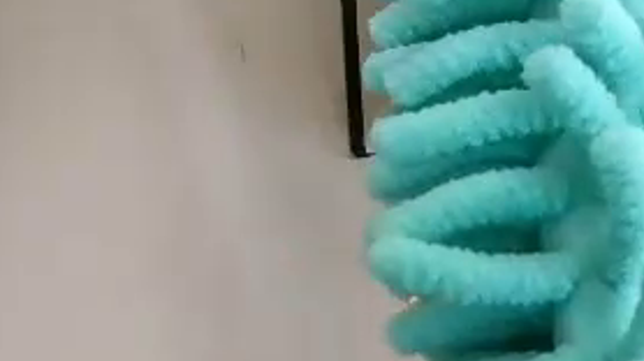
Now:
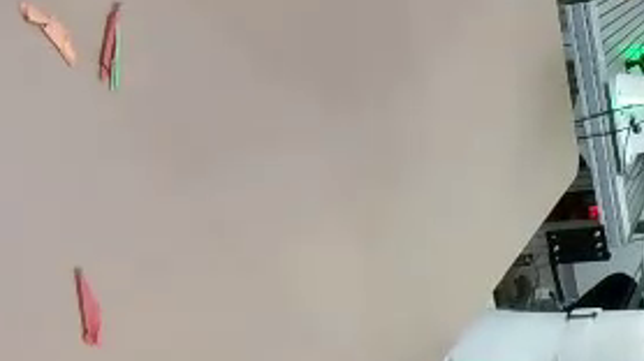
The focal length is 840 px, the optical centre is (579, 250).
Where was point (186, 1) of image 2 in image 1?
hidden
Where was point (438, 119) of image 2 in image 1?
out of view
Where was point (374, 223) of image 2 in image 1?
out of view
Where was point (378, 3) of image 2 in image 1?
hidden
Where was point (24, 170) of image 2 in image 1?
out of view
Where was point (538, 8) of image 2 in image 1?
out of view
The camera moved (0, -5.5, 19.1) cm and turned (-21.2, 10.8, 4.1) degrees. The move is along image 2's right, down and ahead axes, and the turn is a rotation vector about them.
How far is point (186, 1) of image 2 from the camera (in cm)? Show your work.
In image 1: hidden, so can't triangulate
Depth ≈ 34.9 cm
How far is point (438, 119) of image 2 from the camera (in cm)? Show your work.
In image 1: out of view, so can't triangulate
Depth ≈ 63.3 cm
